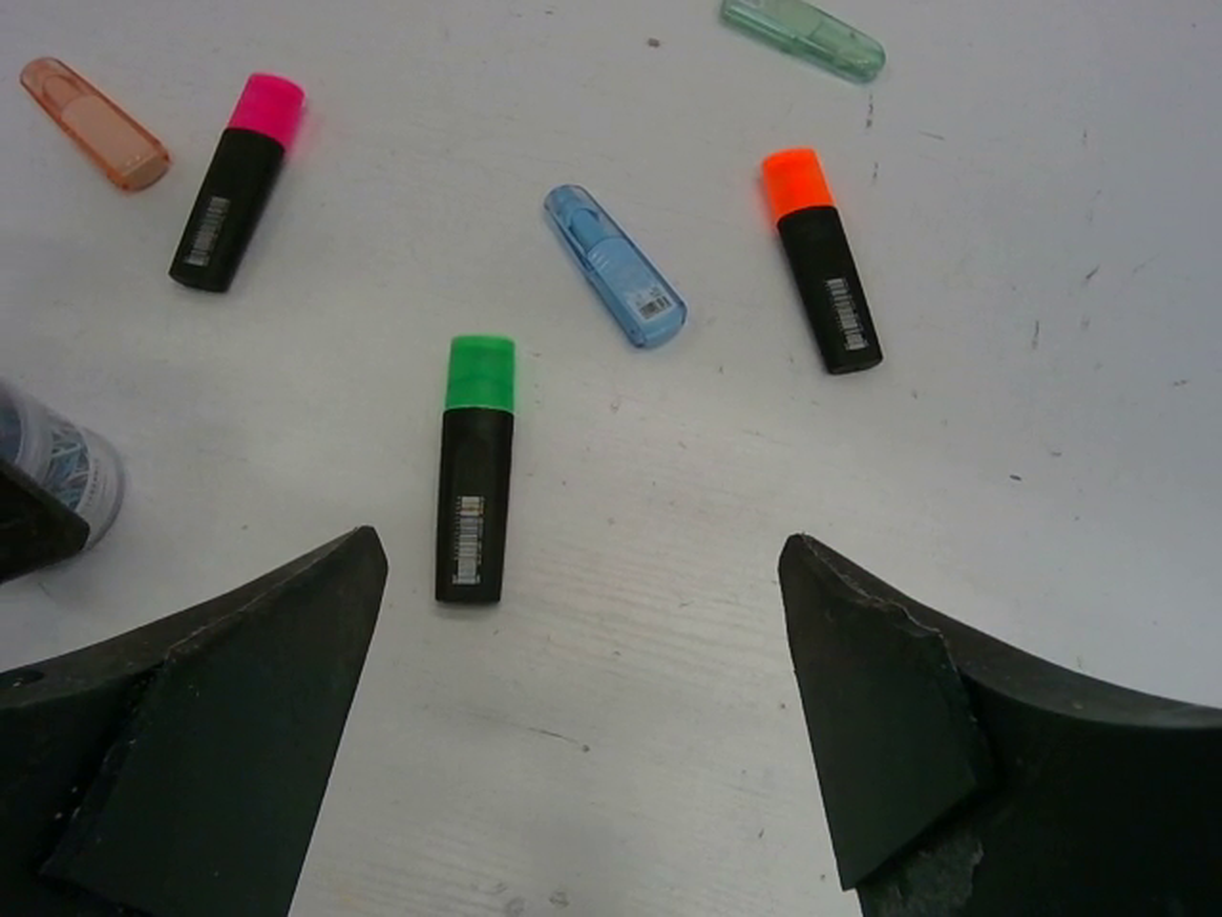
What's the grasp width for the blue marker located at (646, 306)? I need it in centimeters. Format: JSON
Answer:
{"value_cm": 2.4}
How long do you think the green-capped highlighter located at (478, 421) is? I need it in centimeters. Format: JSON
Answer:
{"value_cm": 10.4}
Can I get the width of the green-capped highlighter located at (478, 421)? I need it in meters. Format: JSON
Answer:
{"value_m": 0.025}
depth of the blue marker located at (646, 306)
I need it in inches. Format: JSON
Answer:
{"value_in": 12.0}
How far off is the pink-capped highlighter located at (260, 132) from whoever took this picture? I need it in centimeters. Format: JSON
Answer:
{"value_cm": 32.5}
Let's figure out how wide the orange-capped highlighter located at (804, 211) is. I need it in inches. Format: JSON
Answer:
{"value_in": 1.0}
